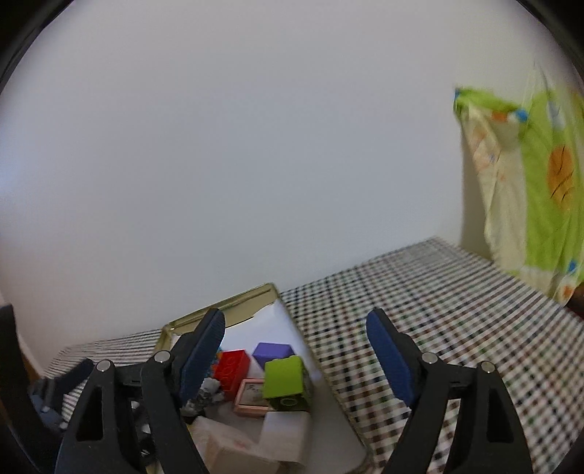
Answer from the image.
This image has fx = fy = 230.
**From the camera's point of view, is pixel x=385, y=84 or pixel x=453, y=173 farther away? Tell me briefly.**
My answer is pixel x=453, y=173.

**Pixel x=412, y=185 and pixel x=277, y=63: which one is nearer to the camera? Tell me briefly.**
Pixel x=277, y=63 is nearer the lens.

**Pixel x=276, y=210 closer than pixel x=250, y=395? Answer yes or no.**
no

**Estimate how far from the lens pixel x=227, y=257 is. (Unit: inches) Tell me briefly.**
Somewhere near 13.4 inches.

